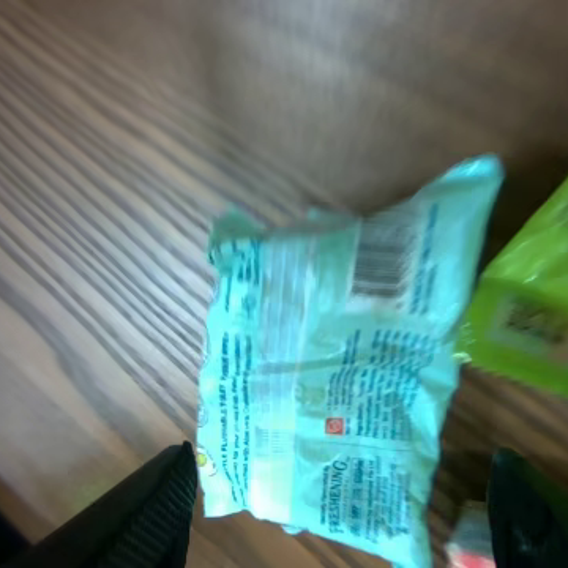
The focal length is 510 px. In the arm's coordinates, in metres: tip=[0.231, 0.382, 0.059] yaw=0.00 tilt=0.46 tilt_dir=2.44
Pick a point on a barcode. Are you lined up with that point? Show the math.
Barcode: at (385, 250)
Going straight down, the gripper lands at: (404, 387)
Offset right in the image: about -0.002 m
Offset up in the image: about 0.038 m
Image right, in the arm's axes = (cos(yaw), sin(yaw)) = (cos(0.00), sin(0.00)) = (1.000, 0.000)
Image up, in the arm's axes = (-sin(yaw), cos(yaw)) = (0.000, 1.000)
Move = offset right * image right + offset up * image up = -0.002 * (1.000, 0.000) + 0.038 * (0.000, 1.000) = (-0.002, 0.038) m
New position = tip + move = (0.231, 0.382) + (-0.002, 0.038) = (0.229, 0.420) m
Distance to move = sqrt((-0.002)^2 + 0.038^2) = 0.038 m
Lined up (within 0.02 m)? 0.038 >= 0.02, so no
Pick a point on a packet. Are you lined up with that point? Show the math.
Packet: at (330, 377)
Going straight down, the gripper lands at: (404, 387)
Offset right in the image: about -0.019 m
Offset up in the image: about 0.002 m
Image right, in the arm's axes = (cos(yaw), sin(yaw)) = (cos(0.00), sin(0.00)) = (1.000, 0.000)
Image up, in the arm's axes = (-sin(yaw), cos(yaw)) = (0.000, 1.000)
Move = offset right * image right + offset up * image up = -0.019 * (1.000, 0.000) + 0.002 * (0.000, 1.000) = (-0.019, 0.002) m
New position = tip + move = (0.231, 0.382) + (-0.019, 0.002) = (0.212, 0.384) m
Distance to move = sqrt((-0.019)^2 + 0.002^2) = 0.019 m
Lined up (within 0.02 m)? 0.019 < 0.02, so yes
